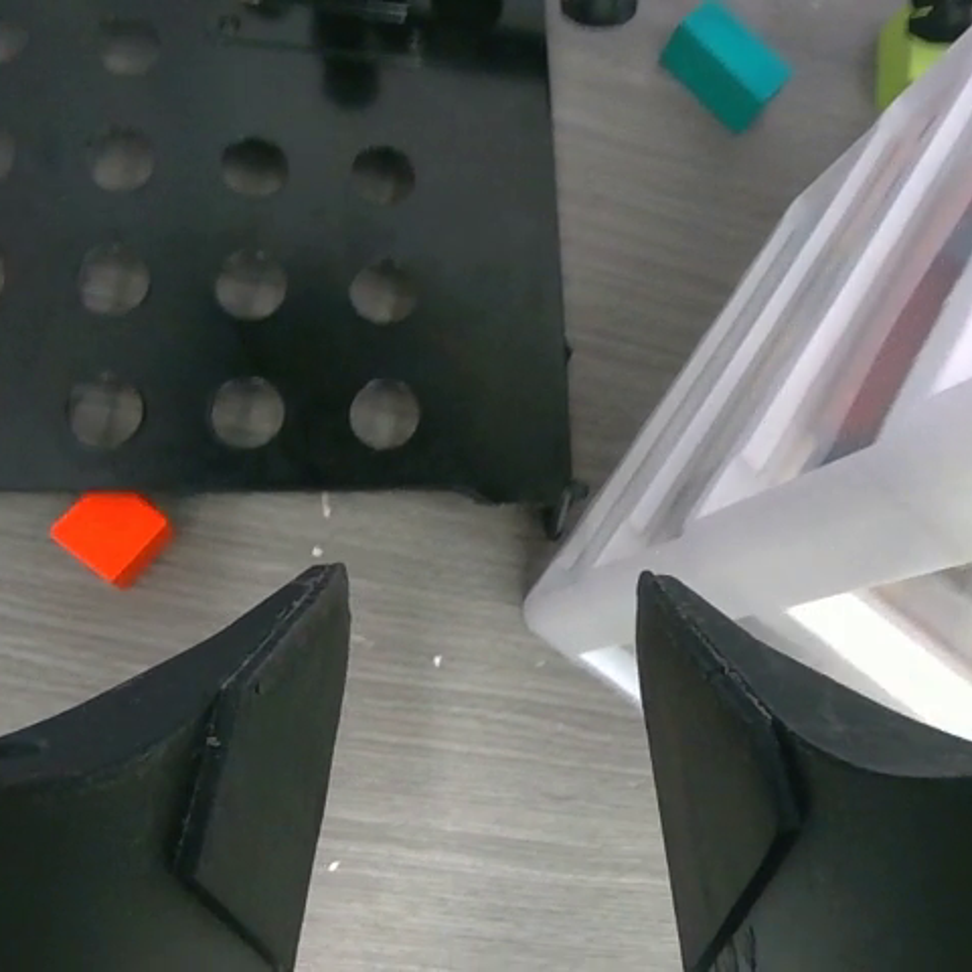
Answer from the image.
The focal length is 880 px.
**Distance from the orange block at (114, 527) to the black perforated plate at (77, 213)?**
approx. 4.2 in

